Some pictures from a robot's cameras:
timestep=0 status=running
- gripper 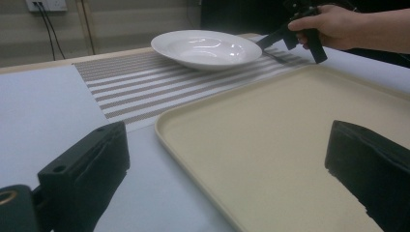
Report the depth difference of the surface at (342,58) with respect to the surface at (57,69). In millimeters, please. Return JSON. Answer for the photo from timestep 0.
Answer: {"result_mm": 166}
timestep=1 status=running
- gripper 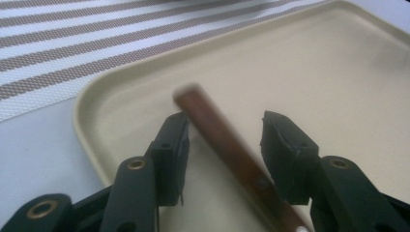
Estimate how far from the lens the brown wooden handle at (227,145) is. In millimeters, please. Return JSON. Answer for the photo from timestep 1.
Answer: {"result_mm": 101}
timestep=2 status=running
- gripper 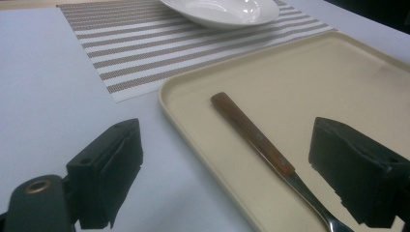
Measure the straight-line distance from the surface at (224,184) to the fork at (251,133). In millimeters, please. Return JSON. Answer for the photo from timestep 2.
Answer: {"result_mm": 59}
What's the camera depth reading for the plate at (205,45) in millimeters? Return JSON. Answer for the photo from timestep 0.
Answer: {"result_mm": 473}
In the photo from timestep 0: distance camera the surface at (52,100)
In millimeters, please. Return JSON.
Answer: {"result_mm": 275}
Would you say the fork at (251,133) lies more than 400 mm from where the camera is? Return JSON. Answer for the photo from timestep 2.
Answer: {"result": false}
